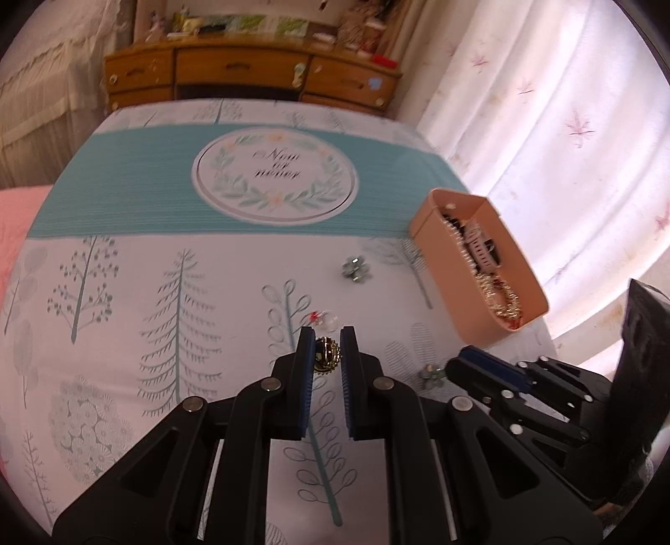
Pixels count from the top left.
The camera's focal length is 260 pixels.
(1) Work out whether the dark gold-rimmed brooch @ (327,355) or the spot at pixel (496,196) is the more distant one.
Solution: the spot at pixel (496,196)
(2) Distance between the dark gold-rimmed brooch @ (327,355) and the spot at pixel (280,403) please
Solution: ~56 mm
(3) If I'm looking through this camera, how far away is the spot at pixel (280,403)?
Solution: ~72 mm
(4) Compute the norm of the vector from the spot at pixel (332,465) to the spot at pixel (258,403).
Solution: ~114 mm
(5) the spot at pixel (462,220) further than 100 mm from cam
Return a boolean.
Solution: true
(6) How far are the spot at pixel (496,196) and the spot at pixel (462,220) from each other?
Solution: ~192 mm
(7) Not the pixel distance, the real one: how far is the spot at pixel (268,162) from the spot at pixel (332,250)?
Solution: ~147 mm
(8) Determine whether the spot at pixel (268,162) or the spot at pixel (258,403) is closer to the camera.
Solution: the spot at pixel (258,403)
